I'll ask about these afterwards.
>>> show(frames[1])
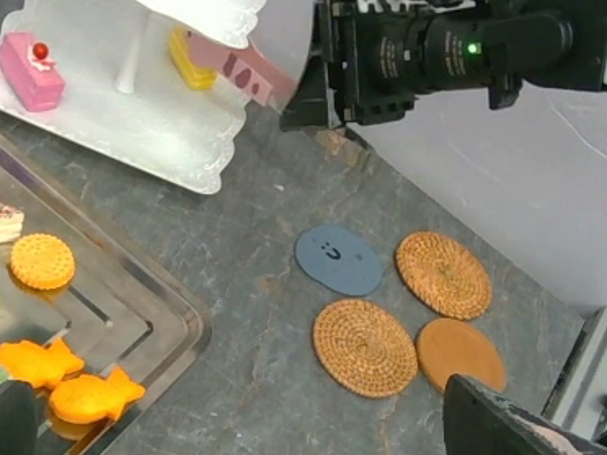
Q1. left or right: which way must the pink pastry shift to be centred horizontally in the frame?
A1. right

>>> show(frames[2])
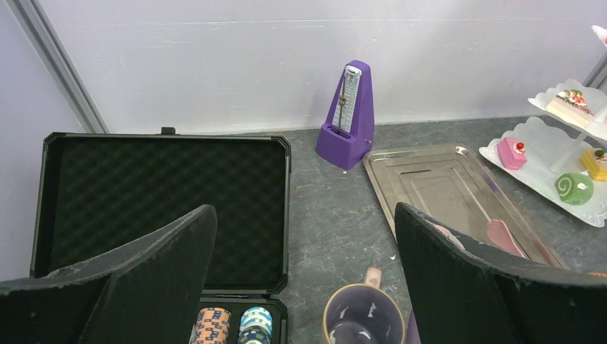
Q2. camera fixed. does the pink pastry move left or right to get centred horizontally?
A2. left

